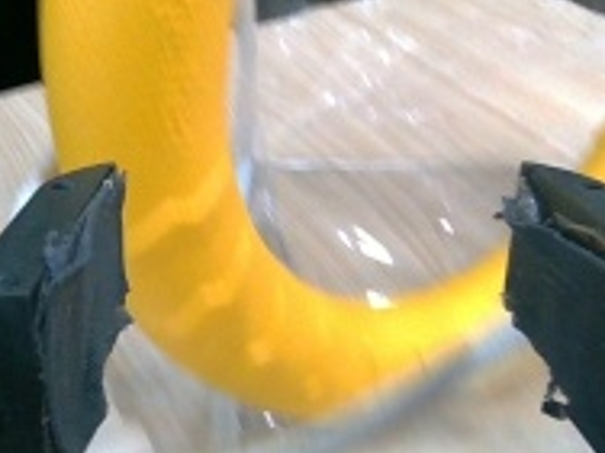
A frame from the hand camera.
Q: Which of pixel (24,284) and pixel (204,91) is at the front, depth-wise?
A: Pixel (24,284)
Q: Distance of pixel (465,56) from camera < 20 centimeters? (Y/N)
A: N
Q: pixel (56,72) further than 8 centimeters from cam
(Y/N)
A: Y
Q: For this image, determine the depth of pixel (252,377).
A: 19.5 centimeters
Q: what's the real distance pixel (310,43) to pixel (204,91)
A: 36.3 centimeters
